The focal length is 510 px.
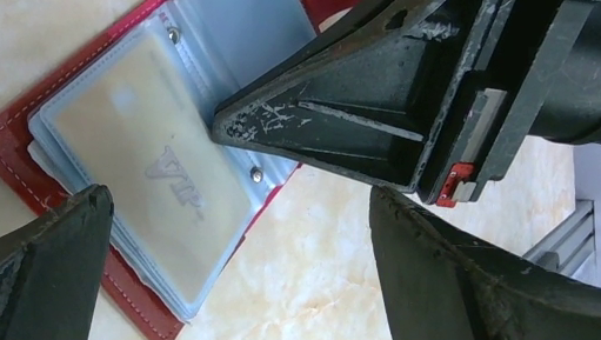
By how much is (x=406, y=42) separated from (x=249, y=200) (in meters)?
0.092

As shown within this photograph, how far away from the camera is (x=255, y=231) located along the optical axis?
23.1cm

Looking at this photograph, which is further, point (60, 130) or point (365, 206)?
point (365, 206)

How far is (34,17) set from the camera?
0.147m

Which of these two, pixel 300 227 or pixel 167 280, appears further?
pixel 300 227

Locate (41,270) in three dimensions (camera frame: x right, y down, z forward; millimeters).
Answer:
(-49, 19, 93)

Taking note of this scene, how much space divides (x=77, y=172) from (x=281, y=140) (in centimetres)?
7.7

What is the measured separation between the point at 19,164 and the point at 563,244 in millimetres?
634

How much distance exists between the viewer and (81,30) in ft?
0.524

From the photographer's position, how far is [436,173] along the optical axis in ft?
0.619

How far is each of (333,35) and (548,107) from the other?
0.079 metres

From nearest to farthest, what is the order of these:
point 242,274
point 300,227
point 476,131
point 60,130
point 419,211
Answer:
point 419,211
point 60,130
point 476,131
point 242,274
point 300,227

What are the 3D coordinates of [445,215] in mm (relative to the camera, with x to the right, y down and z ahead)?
(104, 33, 391)

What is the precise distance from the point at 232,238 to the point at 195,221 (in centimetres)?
2.2

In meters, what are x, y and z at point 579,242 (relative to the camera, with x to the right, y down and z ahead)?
(0.349, 0.090, 0.696)

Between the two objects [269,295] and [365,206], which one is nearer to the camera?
[269,295]

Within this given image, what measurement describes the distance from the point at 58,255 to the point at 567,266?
0.660 meters

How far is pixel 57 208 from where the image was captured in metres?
0.118

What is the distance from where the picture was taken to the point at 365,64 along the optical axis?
183 mm

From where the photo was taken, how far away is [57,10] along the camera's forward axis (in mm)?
153

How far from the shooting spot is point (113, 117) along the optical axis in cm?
16.9

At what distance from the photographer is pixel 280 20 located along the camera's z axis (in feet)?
0.749

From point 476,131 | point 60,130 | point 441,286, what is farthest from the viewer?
point 476,131
